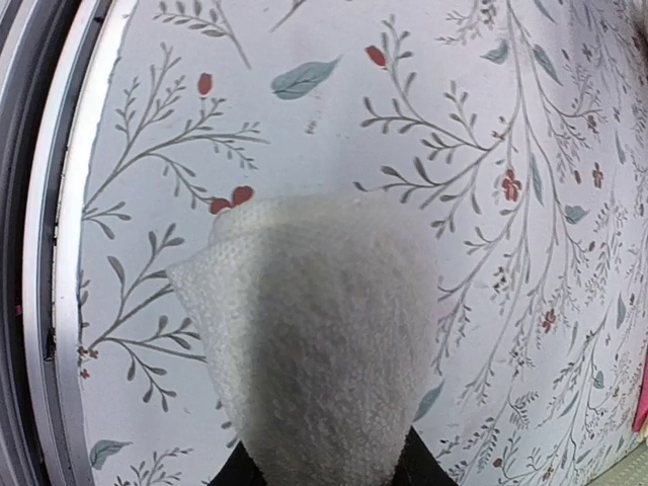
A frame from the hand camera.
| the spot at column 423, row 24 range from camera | 134 mm |
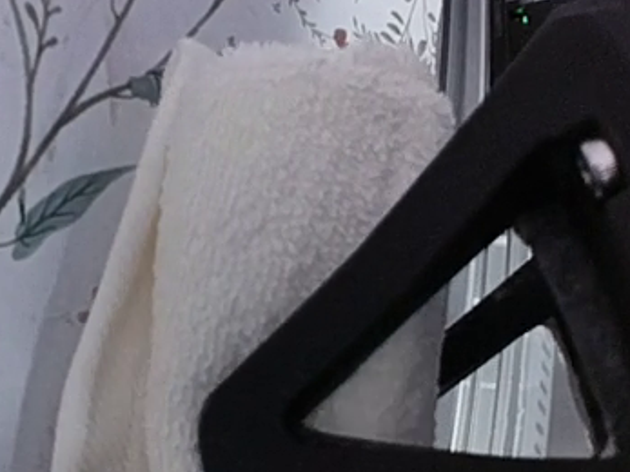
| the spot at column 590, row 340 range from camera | 65 mm |
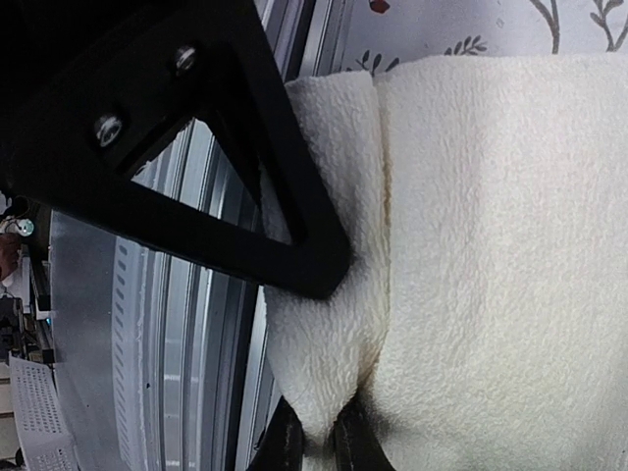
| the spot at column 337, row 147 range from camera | 84 mm |
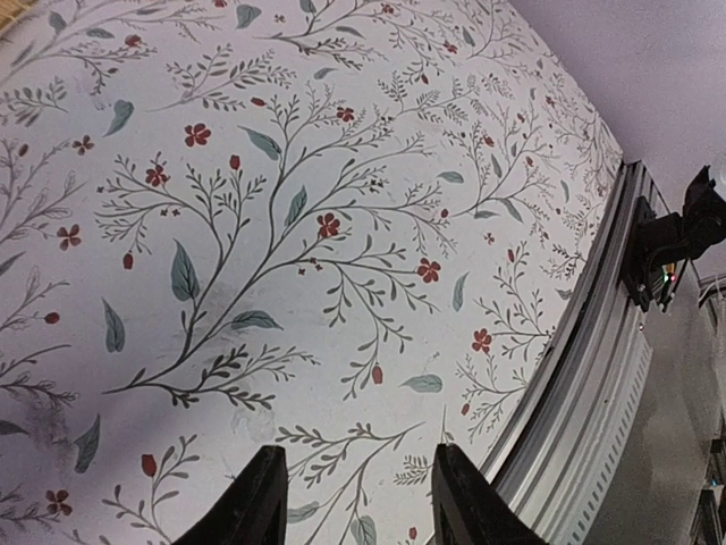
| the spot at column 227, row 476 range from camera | 164 mm |
